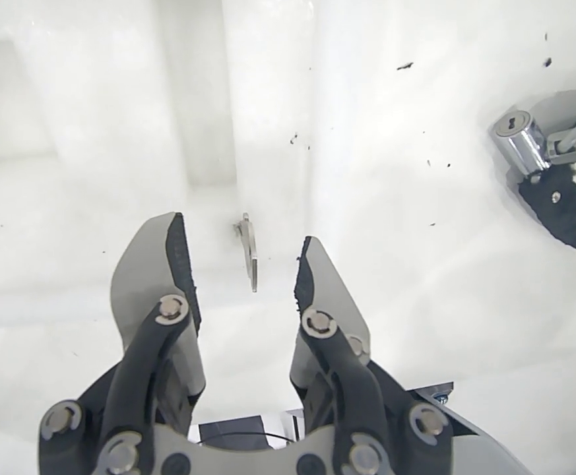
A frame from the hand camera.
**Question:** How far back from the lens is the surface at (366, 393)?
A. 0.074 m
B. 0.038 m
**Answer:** A.

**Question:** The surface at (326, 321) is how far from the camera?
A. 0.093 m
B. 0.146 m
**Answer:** A.

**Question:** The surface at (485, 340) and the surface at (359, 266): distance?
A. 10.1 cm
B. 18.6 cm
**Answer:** B.

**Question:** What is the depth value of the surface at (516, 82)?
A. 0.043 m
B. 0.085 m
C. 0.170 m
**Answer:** C.

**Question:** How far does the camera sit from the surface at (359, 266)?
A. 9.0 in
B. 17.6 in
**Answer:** A.

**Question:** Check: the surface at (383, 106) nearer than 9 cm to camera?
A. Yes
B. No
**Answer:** B.

